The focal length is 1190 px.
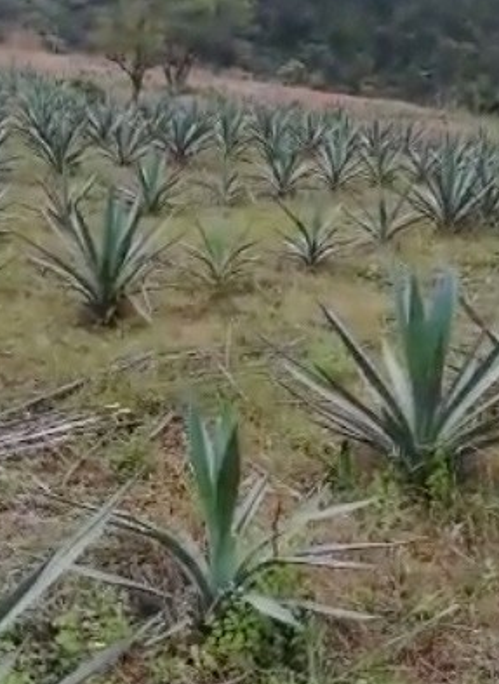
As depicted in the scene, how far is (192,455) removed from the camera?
2.59 meters

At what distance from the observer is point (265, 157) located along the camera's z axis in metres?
10.7

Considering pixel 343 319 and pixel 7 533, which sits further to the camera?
pixel 343 319

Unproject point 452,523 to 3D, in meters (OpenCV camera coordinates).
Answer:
(0.52, 0.46, 3.00)

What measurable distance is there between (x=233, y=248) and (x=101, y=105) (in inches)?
318

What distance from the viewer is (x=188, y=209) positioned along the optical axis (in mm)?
8069

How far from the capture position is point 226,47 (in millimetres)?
31008

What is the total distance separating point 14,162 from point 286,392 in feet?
20.4

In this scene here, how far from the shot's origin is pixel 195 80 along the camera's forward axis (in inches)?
1052

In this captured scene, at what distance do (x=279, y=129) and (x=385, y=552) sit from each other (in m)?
9.48

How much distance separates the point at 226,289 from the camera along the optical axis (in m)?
5.47

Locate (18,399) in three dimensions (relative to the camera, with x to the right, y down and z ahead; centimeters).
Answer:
(-73, 18, 380)

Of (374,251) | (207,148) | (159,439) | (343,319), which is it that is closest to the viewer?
(159,439)

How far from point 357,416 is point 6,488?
96cm

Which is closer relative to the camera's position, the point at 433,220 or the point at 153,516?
the point at 153,516

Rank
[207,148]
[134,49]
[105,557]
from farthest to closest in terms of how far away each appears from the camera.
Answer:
[134,49]
[207,148]
[105,557]

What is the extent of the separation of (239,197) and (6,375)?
4997 millimetres

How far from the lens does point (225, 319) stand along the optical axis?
4951 mm

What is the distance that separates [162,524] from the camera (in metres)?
2.85

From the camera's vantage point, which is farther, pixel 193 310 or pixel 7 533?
pixel 193 310

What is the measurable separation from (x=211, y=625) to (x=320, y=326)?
8.69 ft

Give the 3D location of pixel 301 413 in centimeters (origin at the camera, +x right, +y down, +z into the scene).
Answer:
(16, 22, 375)

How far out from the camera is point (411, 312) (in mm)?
3277
